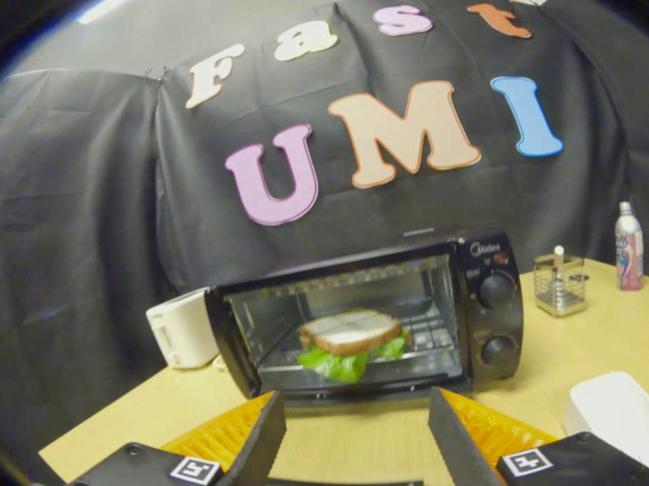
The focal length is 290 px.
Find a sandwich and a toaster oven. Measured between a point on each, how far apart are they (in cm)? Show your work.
Sandwich: at (353, 336), depth ~ 30.3 cm
Toaster oven: at (467, 296), depth ~ 26.3 cm
Offset in the image plane ~ 12.1 cm
Depth offset = 30.3 - 26.3 = 4.0 cm
Distance = sqrt(offset in the image plane**2 + depth offset**2) = sqrt(12.1**2 + 4.0**2) = 12.7 cm
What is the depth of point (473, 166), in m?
0.651
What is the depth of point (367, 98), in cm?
63.8
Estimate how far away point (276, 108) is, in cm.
70.6
